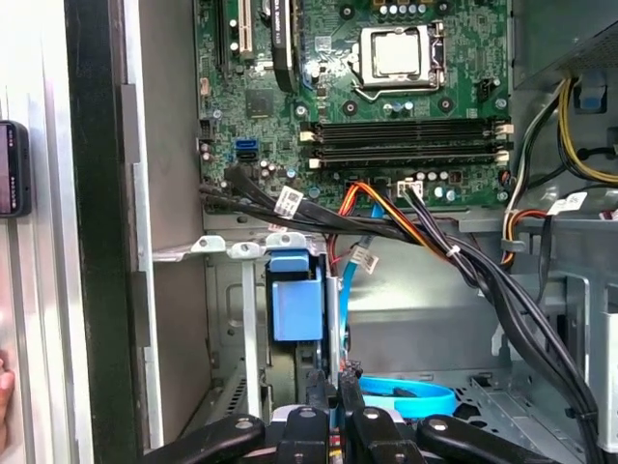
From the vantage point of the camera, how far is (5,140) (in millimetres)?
309

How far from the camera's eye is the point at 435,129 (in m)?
0.295

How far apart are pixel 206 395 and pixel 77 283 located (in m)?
0.152

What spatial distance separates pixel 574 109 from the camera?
307mm

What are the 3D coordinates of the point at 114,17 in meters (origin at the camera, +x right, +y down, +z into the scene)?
(-0.077, -0.086, 0.148)

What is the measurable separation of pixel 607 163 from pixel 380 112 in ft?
0.624

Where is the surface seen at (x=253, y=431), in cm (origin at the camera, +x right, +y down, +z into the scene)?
(-1.5, 5.3, 10.4)

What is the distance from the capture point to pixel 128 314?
15.3 centimetres

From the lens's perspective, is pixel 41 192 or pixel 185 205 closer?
pixel 185 205

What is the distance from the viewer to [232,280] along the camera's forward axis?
12.74 inches

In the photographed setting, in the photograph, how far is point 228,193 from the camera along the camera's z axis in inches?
11.75

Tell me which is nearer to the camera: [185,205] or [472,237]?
[185,205]

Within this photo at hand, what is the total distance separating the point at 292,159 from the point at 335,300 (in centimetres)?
15.6

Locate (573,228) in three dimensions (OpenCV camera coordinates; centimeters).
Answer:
(15.7, -0.5, 22.5)

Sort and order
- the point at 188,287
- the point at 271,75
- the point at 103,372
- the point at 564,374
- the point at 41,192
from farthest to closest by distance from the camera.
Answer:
the point at 41,192 → the point at 271,75 → the point at 188,287 → the point at 564,374 → the point at 103,372

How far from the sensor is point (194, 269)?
0.295 m

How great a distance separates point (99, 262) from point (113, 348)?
0.035 metres

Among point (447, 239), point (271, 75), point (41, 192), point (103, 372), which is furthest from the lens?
point (41, 192)

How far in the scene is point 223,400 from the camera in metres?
0.275

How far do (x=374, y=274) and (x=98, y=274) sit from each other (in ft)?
0.733

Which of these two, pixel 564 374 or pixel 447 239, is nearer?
pixel 564 374

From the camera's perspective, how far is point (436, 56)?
0.296m

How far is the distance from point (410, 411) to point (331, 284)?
0.069 meters
